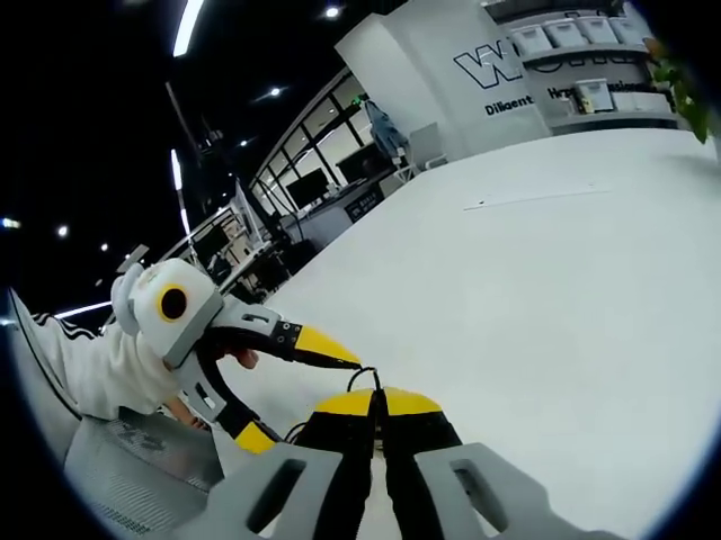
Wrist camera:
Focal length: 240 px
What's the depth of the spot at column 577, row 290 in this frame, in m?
0.154
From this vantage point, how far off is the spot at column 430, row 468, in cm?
4.5
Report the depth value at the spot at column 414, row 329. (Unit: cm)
24.0
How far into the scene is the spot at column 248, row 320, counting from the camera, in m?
0.173
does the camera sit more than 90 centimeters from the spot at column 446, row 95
yes
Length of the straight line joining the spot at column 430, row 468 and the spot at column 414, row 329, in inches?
7.8
